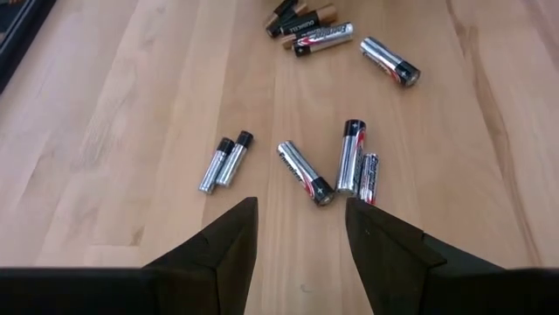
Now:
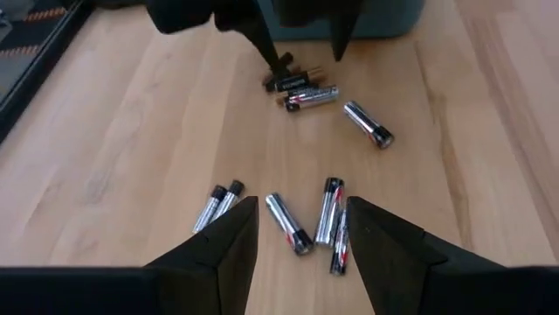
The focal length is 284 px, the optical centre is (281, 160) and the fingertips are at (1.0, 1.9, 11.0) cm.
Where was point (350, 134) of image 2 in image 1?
[369, 73]
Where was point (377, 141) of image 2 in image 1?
[401, 78]
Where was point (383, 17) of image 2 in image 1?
out of view
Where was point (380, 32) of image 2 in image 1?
out of view
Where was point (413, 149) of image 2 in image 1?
[442, 83]
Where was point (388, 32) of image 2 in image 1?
out of view
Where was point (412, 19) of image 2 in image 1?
out of view
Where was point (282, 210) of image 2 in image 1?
[297, 159]
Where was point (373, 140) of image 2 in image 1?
[396, 78]
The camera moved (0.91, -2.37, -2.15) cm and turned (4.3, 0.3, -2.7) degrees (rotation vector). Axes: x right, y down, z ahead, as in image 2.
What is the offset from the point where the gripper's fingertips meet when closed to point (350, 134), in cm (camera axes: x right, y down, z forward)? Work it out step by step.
Match in image 1: (369, 73)
Lens distortion: small
Corrected for the turn = (369, 73) rotated by (-4.3, -0.3, 2.7) degrees = (369, 100)
Disparity in y = 100 - 134 = -34 px
Pixels from centre = 100 - 160 = -60 px
Depth = (focal length * move down - pixels from centre * move ahead) / disparity = (284 * (-2.37) - (-60) * (-2.15)) / (-34) = (-673.08 - 129) / (-34) = -802.08 / (-34) = 23.6 cm
Right of the camera = (x - centre x) * depth / focal length = (350 - 281) * 23.6 / 284 = 5.7 cm
Down from the camera = (y - centre y) * depth / focal length = (134 - 160) * 23.6 / 284 = -2.2 cm
Offset = (right, down, depth) - fingertips = (5.7, -2.2, 23.6) - (1.0, 1.9, 11.0) = (4.7, -4.1, 12.6) cm
Would closing now pinch that exact spot? no
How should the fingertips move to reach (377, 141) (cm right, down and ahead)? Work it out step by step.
Match in image 1: (401, 78)
Lens distortion: small
Corrected for the turn = (401, 78) rotated by (-4.3, -0.3, 2.7) degrees = (400, 106)
Disparity in y = 106 - 141 = -35 px
Pixels from centre = 106 - 160 = -54 px
Depth = (focal length * move down - pixels from centre * move ahead) / disparity = (284 * (-2.37) - (-54) * (-2.15)) / (-35) = (-673.08 - 116.1) / (-35) = -789.18 / (-35) = 22.5 cm
Right of the camera = (x - centre x) * depth / focal length = (377 - 281) * 22.5 / 284 = 7.6 cm
Down from the camera = (y - centre y) * depth / focal length = (141 - 160) * 22.5 / 284 = -1.5 cm
Offset = (right, down, depth) - fingertips = (7.6, -1.5, 22.5) - (1.0, 1.9, 11.0) = (6.6, -3.4, 11.5) cm
Would closing now pinch that exact spot? no
